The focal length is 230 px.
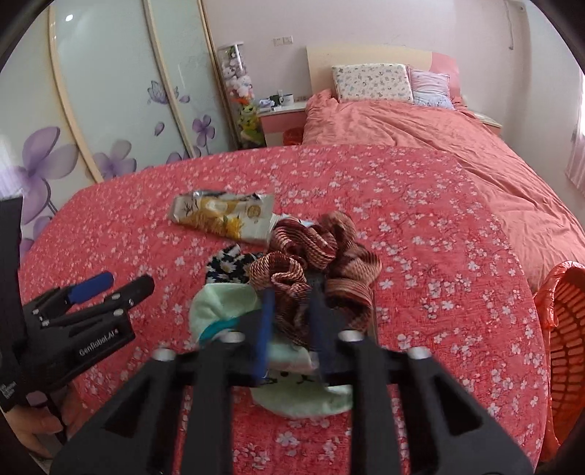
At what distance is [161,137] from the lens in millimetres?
1165

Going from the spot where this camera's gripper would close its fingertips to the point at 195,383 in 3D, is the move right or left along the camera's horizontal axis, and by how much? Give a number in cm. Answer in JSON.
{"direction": "left", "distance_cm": 2.9}

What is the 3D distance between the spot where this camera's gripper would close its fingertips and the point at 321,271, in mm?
23

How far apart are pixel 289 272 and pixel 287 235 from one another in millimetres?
25

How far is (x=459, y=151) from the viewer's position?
84.0cm

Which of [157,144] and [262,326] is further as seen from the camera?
[157,144]

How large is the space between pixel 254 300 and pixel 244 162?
0.294 metres

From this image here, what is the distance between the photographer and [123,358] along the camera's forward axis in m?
0.139

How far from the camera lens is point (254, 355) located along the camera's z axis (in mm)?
69

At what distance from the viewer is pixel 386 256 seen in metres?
0.184

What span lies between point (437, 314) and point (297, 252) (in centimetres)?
11.7

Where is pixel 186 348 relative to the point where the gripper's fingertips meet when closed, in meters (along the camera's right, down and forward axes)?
(-0.085, 0.050, 0.019)

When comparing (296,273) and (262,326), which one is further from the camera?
(296,273)

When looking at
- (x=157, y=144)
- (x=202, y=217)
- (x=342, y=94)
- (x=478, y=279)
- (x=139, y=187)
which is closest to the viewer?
(x=478, y=279)

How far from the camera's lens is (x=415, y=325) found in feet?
0.448

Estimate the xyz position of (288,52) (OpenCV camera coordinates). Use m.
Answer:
(-0.038, -1.667, 1.503)

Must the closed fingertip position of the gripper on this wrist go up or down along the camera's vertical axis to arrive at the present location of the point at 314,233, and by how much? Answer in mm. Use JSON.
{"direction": "up", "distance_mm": 40}

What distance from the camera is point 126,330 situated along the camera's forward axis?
0.095 meters

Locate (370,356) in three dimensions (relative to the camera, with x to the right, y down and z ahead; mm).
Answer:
(25, 38, 63)

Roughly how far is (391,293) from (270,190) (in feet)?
0.632

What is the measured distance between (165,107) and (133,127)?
0.330 meters

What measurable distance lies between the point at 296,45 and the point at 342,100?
718mm

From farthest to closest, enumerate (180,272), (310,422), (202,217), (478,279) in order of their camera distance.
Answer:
(202,217)
(180,272)
(478,279)
(310,422)

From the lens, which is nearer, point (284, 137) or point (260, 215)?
point (260, 215)

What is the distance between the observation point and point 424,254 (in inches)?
7.02

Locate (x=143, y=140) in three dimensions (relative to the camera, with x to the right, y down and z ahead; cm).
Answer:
(-87.4, -57.5, 101.6)

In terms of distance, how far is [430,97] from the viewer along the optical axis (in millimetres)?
1360
